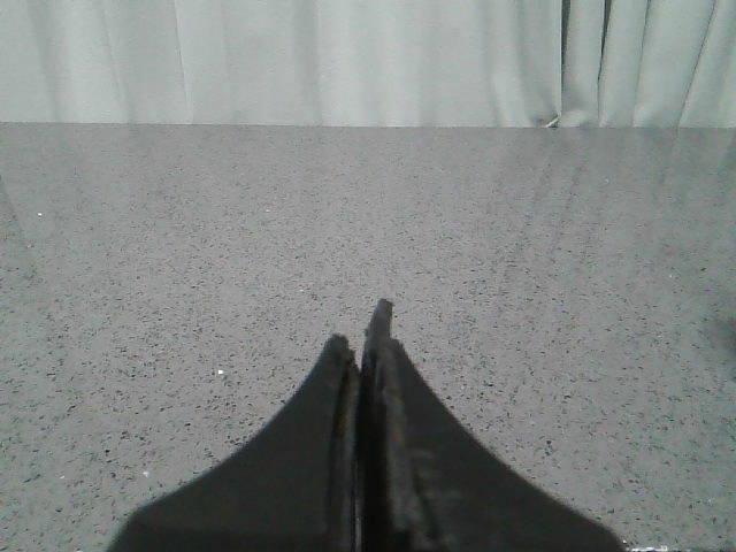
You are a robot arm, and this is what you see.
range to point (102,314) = 415 mm
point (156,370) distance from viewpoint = 364 mm
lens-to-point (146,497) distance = 285 mm
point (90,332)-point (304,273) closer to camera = point (90,332)
